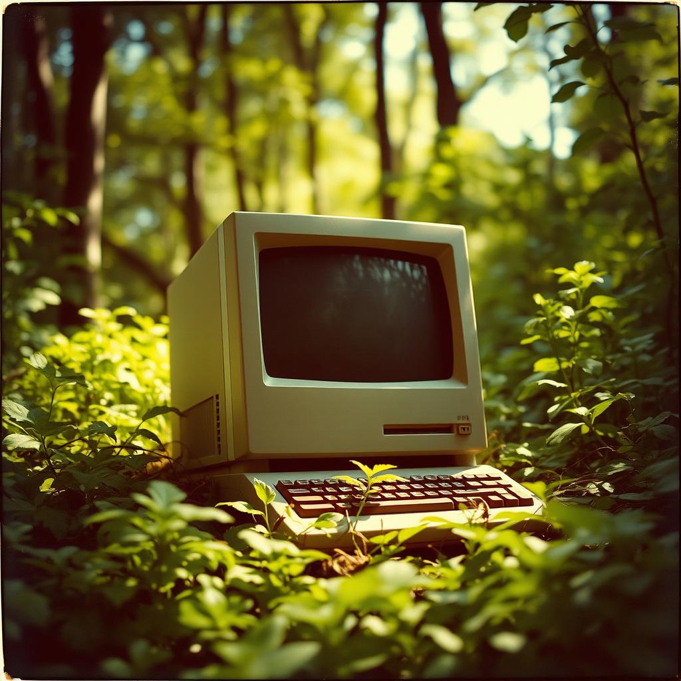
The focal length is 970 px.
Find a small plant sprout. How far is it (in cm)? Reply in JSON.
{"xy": [369, 483], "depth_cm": 105.3}
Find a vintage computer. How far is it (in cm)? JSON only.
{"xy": [334, 370], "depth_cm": 131.1}
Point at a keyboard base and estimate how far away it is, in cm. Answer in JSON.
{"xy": [374, 513], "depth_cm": 108.4}
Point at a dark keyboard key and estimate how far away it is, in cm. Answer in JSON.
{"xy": [408, 506], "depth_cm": 109.9}
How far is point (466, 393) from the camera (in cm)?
135.1
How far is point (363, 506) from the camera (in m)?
1.075
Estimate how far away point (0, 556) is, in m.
0.920
